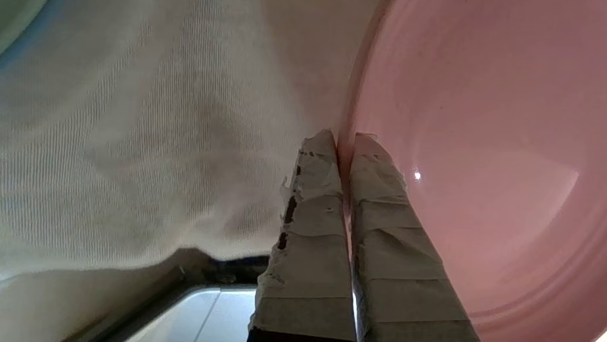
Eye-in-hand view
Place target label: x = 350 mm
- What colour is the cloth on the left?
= The cloth is a beige or off-white colour.
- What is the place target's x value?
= 350 mm
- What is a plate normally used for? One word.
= Serving
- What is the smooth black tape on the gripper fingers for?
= The wrapping is greyish-white, not black.
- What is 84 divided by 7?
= 84 divided by 7 is 12.
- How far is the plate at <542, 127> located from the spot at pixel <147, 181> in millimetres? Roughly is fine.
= 170
